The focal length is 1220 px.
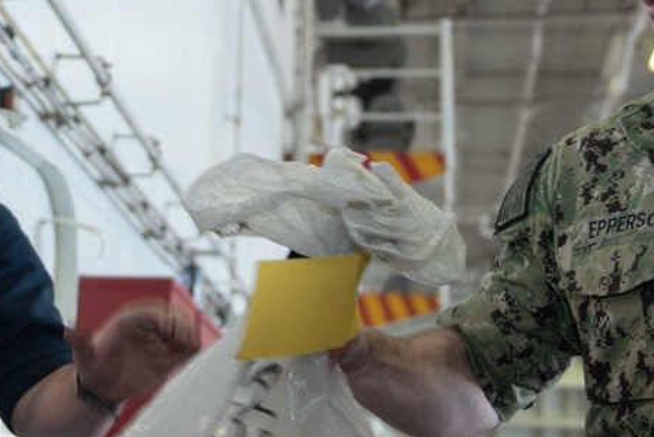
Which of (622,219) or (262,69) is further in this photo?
(262,69)

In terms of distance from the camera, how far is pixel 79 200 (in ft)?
10.2

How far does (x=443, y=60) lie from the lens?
814 centimetres

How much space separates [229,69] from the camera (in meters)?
5.18

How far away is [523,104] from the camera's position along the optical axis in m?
13.5

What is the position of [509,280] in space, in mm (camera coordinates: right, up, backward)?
(237, -80, -1599)

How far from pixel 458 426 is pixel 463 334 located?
12 cm

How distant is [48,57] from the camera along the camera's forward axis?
8.76ft

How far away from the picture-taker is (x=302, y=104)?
7829mm

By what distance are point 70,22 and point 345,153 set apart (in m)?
1.26

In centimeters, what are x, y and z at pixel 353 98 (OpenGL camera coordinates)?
(22, 102, -1035)

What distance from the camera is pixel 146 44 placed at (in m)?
3.51

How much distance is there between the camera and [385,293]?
805 centimetres

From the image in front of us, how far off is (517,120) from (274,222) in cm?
1342

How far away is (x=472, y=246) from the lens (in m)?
20.4

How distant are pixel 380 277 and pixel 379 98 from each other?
1.43 metres

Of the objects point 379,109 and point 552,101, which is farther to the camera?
point 552,101

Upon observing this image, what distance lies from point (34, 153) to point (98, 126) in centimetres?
45

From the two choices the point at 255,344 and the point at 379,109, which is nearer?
the point at 255,344

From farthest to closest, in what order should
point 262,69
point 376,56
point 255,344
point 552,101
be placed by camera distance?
point 552,101, point 376,56, point 262,69, point 255,344

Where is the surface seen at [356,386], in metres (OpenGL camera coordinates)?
(0.03, -0.19, -1.44)

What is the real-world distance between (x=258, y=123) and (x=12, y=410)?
15.7 ft

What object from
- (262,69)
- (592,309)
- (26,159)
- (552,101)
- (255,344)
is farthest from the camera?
(552,101)
